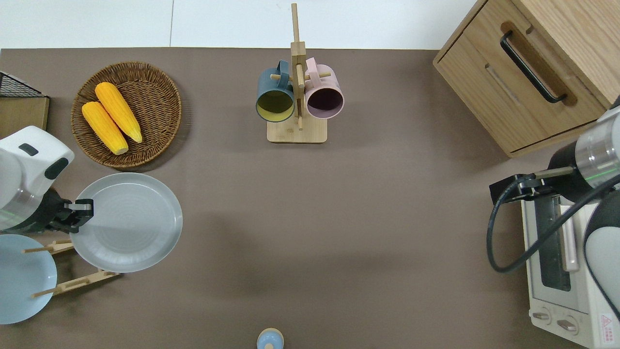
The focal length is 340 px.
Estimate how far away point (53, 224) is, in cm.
48.4
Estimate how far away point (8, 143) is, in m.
0.40
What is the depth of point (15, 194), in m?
0.37
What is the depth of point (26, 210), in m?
0.39
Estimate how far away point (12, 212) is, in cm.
37.6
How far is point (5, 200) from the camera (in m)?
0.36
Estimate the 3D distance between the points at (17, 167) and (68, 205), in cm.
12.8
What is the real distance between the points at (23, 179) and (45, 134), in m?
0.07
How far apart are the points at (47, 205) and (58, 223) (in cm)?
6.8
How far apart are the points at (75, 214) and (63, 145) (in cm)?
16.2
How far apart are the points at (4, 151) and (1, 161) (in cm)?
2.6
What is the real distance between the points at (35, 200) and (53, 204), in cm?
5.1
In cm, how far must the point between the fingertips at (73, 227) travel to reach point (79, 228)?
1.9
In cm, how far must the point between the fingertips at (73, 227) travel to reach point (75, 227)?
2.3
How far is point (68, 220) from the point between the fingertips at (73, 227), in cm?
5.2
